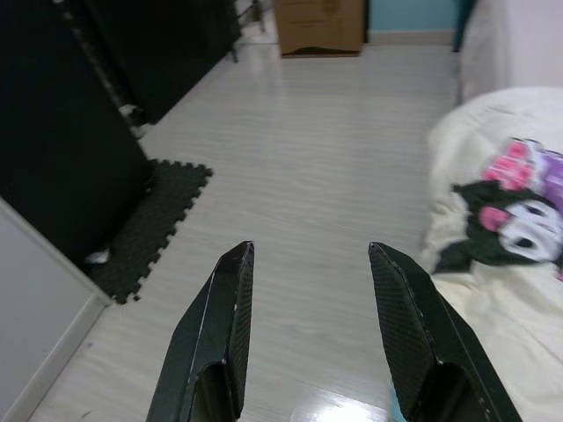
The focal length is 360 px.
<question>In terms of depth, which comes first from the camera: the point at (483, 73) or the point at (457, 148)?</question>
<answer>point at (457, 148)</answer>
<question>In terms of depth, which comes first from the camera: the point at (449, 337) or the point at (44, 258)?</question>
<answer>point at (449, 337)</answer>
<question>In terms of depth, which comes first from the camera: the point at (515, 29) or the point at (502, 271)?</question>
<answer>point at (502, 271)</answer>
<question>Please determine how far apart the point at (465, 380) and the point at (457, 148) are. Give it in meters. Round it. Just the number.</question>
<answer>0.59</answer>
